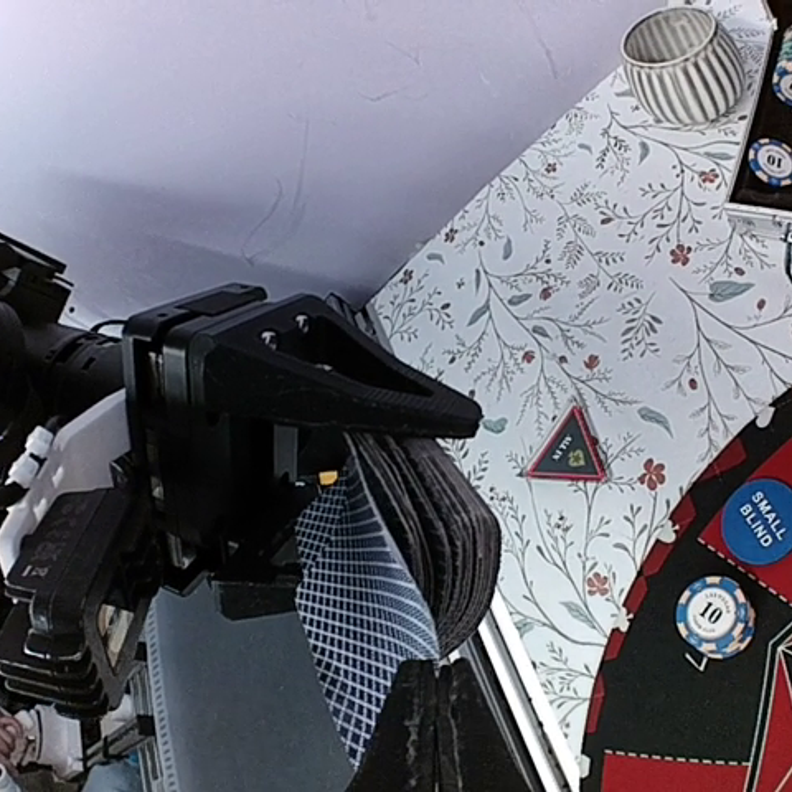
> If this photo were mirrored horizontally, on which side of the striped cup would the gripper appear, right or left?
right
> If the right side of the image is trimmed away right up to the gripper, is the striped cup removed?
yes
